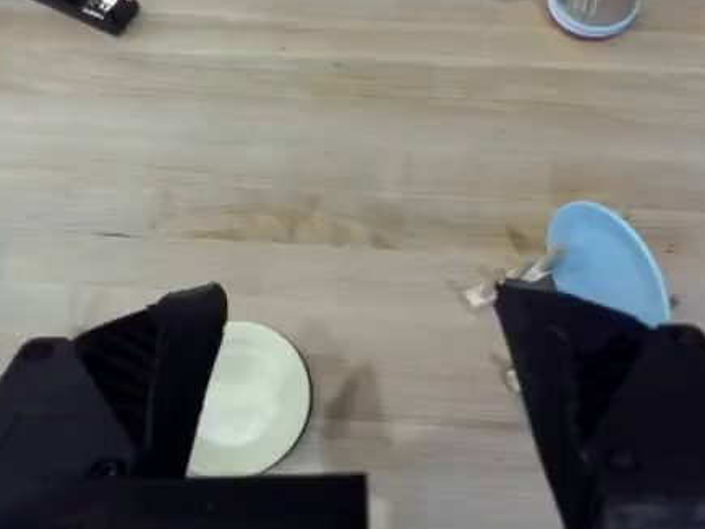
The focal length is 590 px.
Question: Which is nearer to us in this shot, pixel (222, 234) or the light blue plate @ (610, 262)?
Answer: light blue plate @ (610, 262)

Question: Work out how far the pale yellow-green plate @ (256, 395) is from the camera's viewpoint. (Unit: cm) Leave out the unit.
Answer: 44.7

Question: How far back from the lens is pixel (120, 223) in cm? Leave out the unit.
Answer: 50.2

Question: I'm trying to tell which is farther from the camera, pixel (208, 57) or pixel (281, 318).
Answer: pixel (208, 57)

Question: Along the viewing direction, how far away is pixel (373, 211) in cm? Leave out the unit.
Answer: 49.6

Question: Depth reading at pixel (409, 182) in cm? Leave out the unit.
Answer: 50.4

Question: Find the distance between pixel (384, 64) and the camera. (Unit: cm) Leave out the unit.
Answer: 54.3

